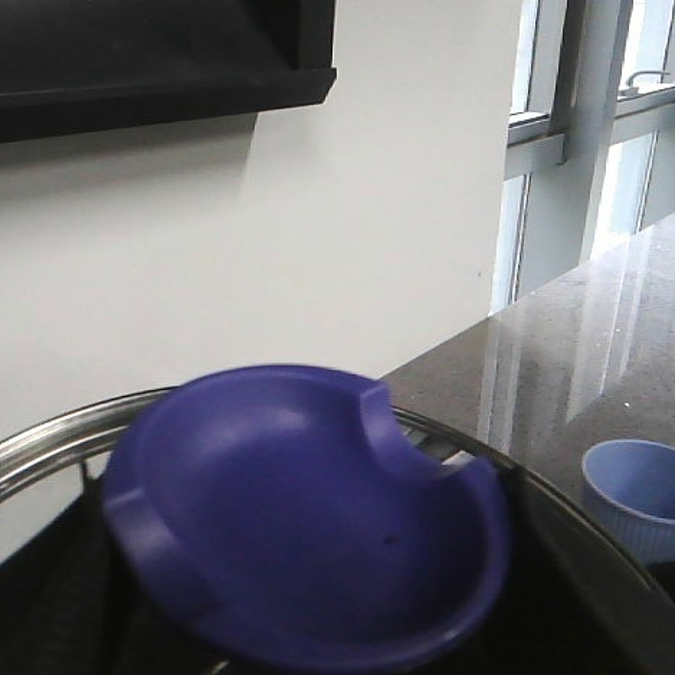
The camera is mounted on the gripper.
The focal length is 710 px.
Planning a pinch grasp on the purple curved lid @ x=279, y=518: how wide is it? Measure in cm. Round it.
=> 5 cm.
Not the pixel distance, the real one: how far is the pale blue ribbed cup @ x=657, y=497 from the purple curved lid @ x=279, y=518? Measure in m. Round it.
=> 0.43 m.
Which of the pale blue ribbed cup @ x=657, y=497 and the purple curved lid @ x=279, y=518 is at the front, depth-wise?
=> The purple curved lid.
